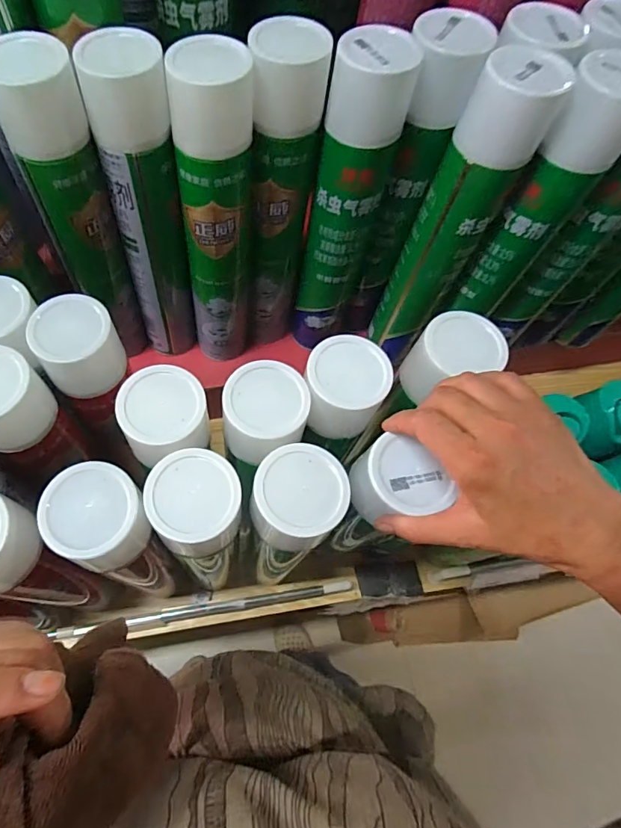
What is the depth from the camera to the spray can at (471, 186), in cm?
47.3
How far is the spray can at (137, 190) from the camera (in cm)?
47.3
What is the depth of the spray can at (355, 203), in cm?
48.1
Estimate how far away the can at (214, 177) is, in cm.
47.3
